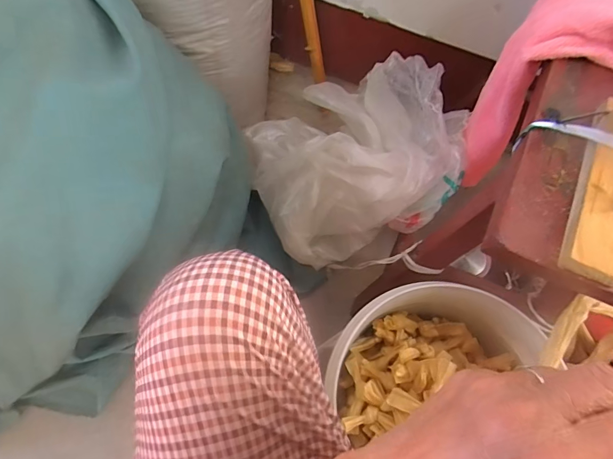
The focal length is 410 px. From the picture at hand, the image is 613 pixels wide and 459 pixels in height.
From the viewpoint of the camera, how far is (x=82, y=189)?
359 mm

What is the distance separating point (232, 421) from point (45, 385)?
0.577 m

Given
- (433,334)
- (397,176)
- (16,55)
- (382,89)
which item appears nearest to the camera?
(16,55)

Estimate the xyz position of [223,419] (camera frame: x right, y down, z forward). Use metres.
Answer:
(-0.054, 0.122, 0.264)

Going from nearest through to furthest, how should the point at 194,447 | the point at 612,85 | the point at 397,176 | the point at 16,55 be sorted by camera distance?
the point at 194,447 → the point at 16,55 → the point at 612,85 → the point at 397,176

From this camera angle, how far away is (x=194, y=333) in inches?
10.19

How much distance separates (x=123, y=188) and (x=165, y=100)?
97 millimetres

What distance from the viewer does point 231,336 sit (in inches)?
10.34

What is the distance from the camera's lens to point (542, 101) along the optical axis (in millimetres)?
369

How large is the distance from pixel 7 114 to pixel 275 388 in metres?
0.298

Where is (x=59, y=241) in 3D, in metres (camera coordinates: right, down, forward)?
(-0.215, 0.010, 0.357)

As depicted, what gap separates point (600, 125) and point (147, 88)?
395mm

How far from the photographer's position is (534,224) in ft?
1.083

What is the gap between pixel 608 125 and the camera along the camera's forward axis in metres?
0.336

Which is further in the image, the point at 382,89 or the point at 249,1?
the point at 382,89

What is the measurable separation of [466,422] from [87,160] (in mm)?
347

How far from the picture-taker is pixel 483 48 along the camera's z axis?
0.633 metres

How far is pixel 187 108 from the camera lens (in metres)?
0.448

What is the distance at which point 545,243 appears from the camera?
0.320 metres

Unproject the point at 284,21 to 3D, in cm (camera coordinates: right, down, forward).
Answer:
(-4.6, -44.2, 87.3)

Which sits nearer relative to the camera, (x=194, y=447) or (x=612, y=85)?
(x=194, y=447)

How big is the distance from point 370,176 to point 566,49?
0.748 feet

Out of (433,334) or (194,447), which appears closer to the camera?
(194,447)
